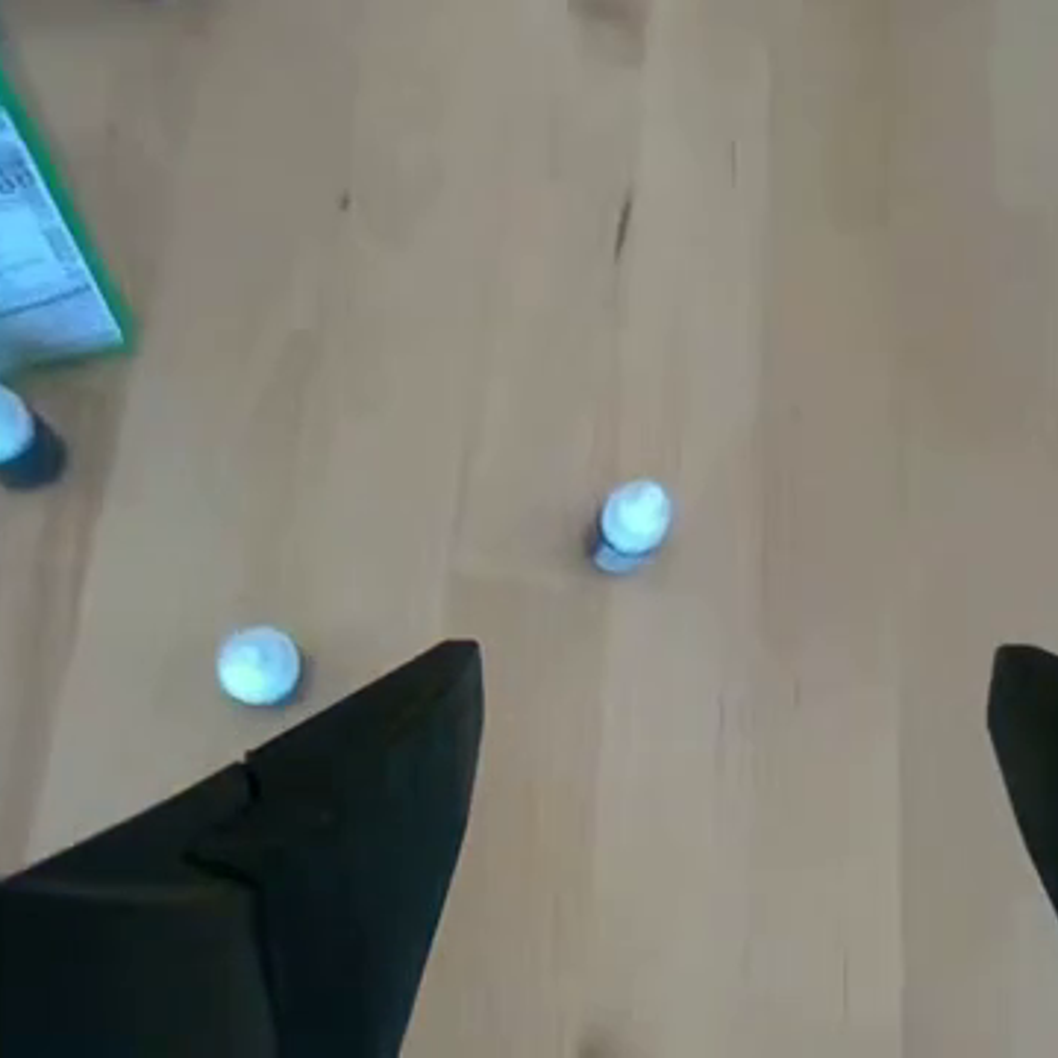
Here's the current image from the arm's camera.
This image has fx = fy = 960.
- Which way should the camera pan to push the white cap seen at <260, 659> out of the frame as quickly as possible: right or left?
- Right
- If the small white-capped bottle seen at <639, 509> were nudged slightly to the right in the image, would the gap between it and the tiny bottle seen at <4, 439> in the photo shrink?
- No
- If the small white-capped bottle seen at <639, 509> were pushed toward the left edge of the photo, would it get horizontally farther from the white cap seen at <260, 659>?
- No
